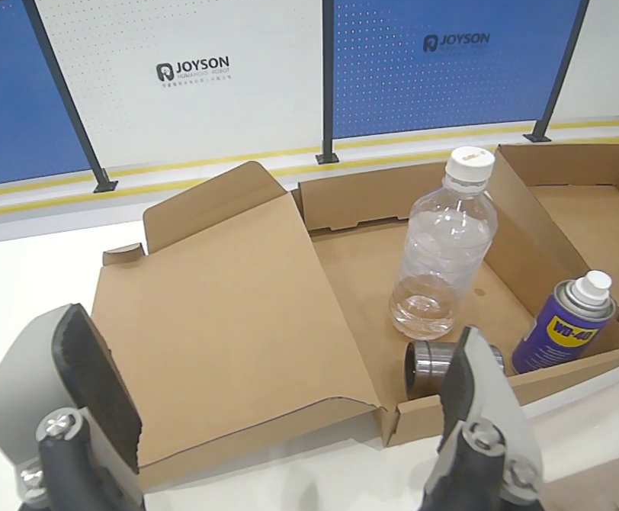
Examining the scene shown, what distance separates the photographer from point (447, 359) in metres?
0.30

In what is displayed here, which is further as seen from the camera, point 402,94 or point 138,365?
point 402,94

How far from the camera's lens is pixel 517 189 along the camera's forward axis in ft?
1.63

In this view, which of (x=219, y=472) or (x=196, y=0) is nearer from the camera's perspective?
(x=219, y=472)

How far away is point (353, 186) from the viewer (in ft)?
1.62

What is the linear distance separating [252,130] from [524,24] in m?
1.59

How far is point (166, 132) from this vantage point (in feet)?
7.25

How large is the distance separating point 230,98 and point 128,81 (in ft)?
1.83

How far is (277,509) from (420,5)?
2.40m

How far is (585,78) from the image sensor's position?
240.1cm

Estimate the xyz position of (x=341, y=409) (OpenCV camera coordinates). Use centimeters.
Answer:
(2.4, 11.2, 25.6)

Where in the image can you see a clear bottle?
[441, 259]

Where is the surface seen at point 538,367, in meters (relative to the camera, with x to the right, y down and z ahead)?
(0.199, 0.096, 0.319)

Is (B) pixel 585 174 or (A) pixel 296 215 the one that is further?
(B) pixel 585 174

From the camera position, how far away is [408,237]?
31.4 centimetres

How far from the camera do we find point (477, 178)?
27.1 cm

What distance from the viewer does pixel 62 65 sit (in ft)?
6.21

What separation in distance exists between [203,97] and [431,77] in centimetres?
131.5

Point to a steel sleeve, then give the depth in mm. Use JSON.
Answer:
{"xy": [425, 367], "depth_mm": 295}

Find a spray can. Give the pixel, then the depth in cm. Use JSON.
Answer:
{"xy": [566, 327], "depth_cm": 28.7}
